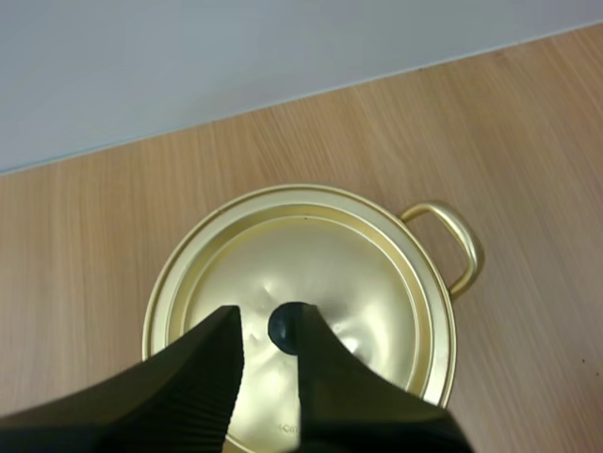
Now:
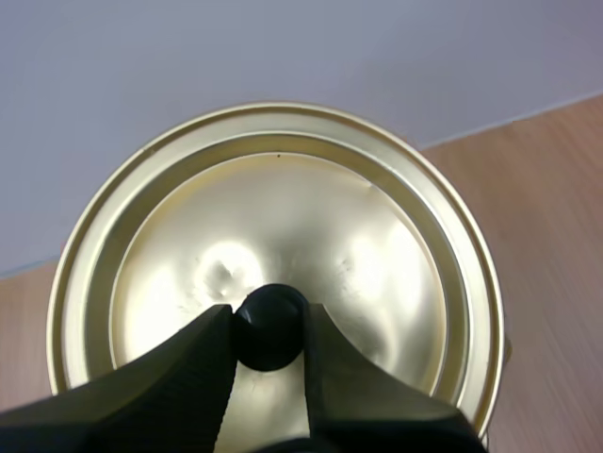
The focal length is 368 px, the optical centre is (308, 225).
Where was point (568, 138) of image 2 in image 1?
[563, 66]
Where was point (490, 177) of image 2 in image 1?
[476, 104]
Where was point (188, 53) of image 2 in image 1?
out of view
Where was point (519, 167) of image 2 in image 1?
[508, 94]
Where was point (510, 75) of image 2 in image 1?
out of view
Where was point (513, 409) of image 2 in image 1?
[481, 338]
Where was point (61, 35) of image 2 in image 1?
out of view
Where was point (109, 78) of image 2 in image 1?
out of view
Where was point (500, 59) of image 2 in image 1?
out of view
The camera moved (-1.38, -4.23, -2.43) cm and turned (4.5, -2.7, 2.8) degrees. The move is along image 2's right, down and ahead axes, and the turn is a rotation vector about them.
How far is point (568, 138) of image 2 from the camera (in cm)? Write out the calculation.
Match in image 1: (563, 66)
Lens distortion: small
Without the rotation = (563, 66) rotated by (-4.5, 2.7, -2.8) degrees = (573, 82)
Disparity in y = 82 − 138 = -56 px
Pixels from centre = 82 − 225 = -143 px
Depth = (focal length × move down − pixels from centre × move ahead) / disparity = (368 × (-4.23) − (-143) × (-2.43)) / (-56) = (-1556.64 − 347.49) / (-56) = -1904.13 / (-56) = 34.0 cm
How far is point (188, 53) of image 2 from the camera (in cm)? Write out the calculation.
Match in image 1: out of view, so can't triangulate
Estimated depth ≈ 44.9 cm
